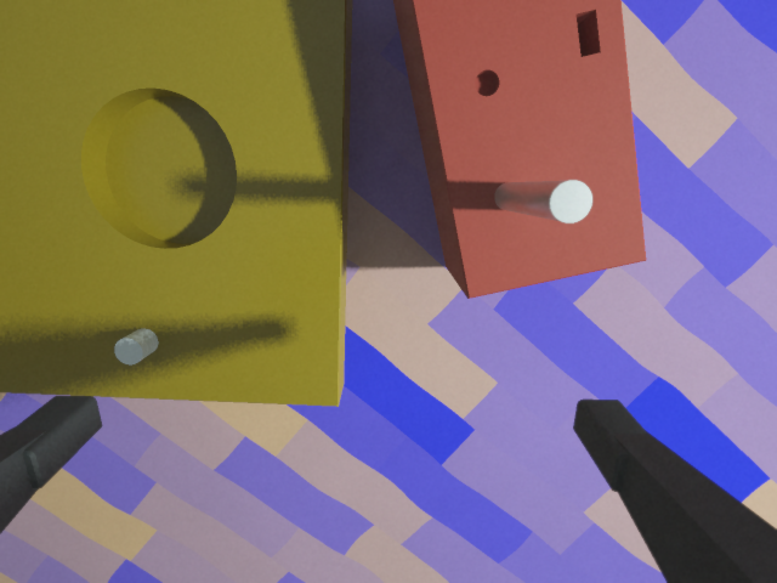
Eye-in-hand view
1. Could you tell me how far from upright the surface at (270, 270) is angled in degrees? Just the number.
90
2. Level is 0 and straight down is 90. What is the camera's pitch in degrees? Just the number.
77
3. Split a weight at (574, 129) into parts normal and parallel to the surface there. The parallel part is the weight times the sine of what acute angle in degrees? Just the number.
0
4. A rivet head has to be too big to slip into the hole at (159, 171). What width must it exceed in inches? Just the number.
2
